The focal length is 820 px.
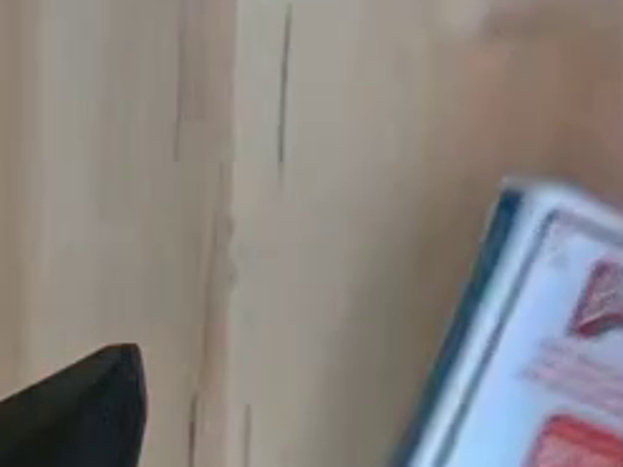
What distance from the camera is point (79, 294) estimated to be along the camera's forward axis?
0.640 ft

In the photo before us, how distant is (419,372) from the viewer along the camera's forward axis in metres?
0.190

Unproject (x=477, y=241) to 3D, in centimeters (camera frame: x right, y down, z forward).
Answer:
(3.9, 0.2, 18.9)

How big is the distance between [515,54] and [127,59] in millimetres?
89

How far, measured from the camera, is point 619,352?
6.67 inches

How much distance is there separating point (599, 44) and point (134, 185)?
0.112m

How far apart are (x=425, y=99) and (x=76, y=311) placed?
0.094m

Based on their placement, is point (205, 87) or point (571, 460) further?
point (205, 87)

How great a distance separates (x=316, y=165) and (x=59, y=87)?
62 mm

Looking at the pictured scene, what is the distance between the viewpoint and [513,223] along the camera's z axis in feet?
0.561

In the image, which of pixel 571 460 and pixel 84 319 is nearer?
pixel 571 460

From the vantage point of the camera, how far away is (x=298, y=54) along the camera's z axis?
19.1cm

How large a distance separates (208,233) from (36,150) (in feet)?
0.143

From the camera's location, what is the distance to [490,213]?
0.619 ft

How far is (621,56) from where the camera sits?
0.612 feet

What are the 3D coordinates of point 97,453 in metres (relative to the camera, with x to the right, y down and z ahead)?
(-0.023, 0.024, 0.092)

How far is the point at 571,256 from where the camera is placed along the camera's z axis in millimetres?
169

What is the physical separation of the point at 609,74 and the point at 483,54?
0.030 m

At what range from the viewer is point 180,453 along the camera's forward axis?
0.194 meters

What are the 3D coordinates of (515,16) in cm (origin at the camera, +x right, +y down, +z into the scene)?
(4.7, -5.0, 18.8)
